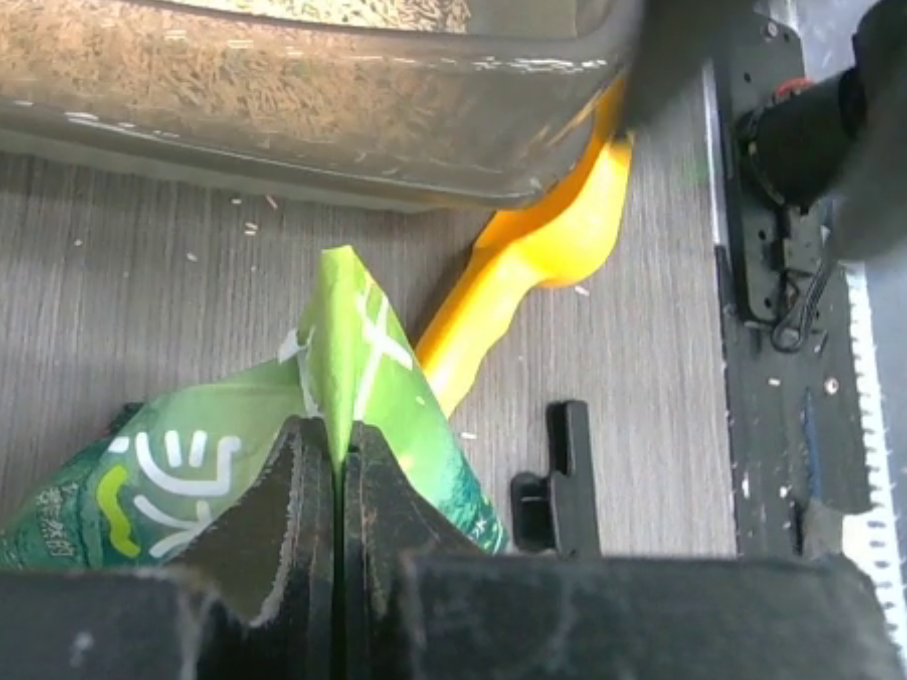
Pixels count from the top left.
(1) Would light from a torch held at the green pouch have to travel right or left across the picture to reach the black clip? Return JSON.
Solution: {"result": "right"}
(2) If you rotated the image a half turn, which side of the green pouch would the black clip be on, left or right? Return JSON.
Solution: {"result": "left"}
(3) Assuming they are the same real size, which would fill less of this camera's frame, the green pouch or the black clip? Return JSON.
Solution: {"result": "the black clip"}
